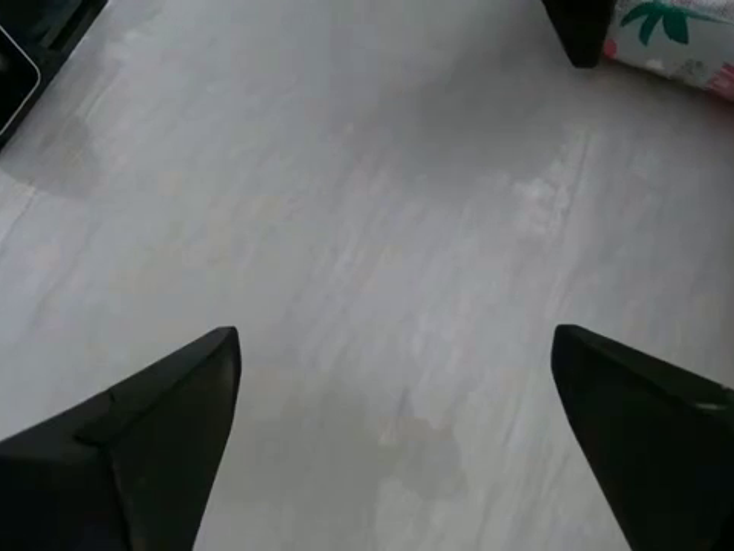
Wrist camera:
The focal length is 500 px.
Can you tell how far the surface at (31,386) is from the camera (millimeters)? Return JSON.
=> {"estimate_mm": 208}
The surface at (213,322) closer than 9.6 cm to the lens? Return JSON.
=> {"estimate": false}
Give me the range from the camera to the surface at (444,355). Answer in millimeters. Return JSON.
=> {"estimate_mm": 226}
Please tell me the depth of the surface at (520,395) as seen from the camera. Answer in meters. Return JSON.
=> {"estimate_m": 0.224}
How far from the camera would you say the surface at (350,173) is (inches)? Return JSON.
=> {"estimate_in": 9.8}
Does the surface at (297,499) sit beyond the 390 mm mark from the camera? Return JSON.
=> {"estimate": false}
